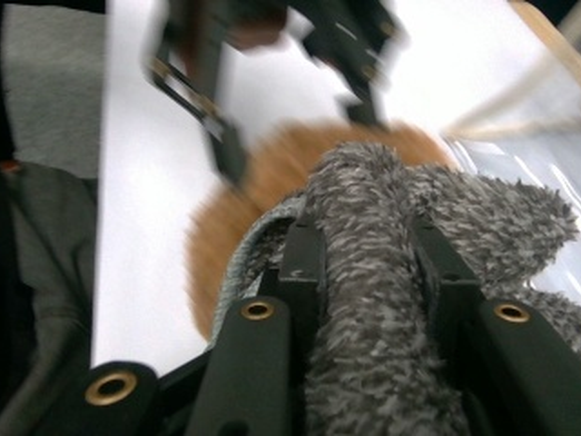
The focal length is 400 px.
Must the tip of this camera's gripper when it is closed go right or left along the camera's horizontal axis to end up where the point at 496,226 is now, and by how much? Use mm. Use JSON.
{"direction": "right", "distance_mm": 42}

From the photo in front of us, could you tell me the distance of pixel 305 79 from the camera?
14.42 inches

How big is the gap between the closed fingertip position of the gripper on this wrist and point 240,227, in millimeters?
68

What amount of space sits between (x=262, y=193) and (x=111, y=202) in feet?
0.47

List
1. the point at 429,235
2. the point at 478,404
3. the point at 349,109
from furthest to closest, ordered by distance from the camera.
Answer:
the point at 349,109 > the point at 429,235 > the point at 478,404

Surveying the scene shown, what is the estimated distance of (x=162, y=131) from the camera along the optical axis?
30.5cm

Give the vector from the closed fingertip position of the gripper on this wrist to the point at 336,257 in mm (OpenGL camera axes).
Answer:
(-8, -2, 26)

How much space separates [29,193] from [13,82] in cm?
110.1

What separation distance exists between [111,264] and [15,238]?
0.469 feet

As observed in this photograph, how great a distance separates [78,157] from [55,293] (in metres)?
0.91

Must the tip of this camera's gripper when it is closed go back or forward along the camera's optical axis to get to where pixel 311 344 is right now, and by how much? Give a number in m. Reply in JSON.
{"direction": "back", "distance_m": 0.037}

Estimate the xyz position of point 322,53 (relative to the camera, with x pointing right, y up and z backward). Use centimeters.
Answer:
(1.5, 7.7, -18.5)

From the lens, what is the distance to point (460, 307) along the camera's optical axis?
71mm

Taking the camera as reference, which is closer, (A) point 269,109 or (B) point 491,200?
(B) point 491,200

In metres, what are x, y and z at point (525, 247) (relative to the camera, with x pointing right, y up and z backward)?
(0.068, -0.009, -0.109)

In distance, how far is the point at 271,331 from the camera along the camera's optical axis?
6.4cm

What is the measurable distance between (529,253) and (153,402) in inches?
4.09

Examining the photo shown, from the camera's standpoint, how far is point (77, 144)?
44.76 inches

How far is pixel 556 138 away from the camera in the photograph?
0.38 metres

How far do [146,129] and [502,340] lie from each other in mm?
294

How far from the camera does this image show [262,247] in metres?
0.13

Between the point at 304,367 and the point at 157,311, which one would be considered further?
the point at 157,311

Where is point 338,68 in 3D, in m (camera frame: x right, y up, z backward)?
(0.023, 0.070, -0.184)

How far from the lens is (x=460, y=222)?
0.11 meters

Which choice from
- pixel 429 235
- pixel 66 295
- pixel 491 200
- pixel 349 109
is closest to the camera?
pixel 429 235

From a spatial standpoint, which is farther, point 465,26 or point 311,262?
point 465,26

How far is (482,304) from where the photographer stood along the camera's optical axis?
6.9cm
